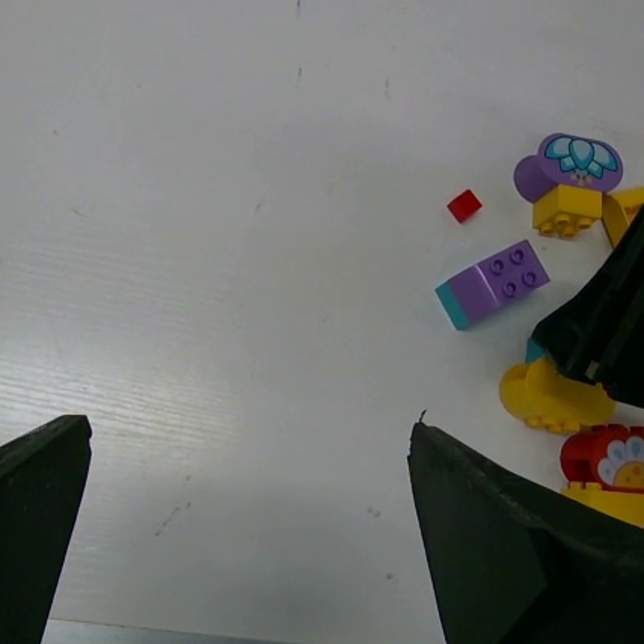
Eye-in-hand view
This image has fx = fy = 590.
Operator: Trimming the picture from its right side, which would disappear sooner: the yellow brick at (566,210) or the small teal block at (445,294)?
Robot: the yellow brick
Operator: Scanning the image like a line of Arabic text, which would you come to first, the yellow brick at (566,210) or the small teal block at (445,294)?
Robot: the yellow brick
